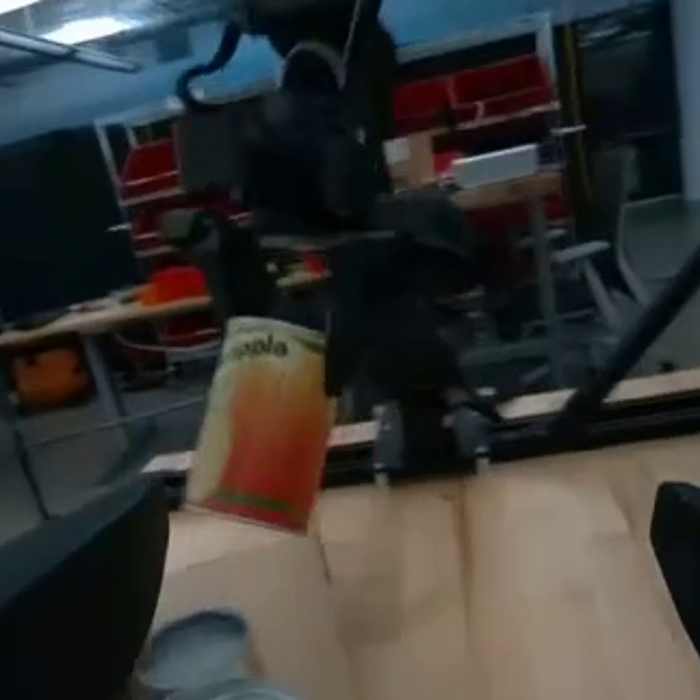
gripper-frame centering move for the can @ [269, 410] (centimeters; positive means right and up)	[-5.7, -6.9]
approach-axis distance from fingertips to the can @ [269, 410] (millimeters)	225
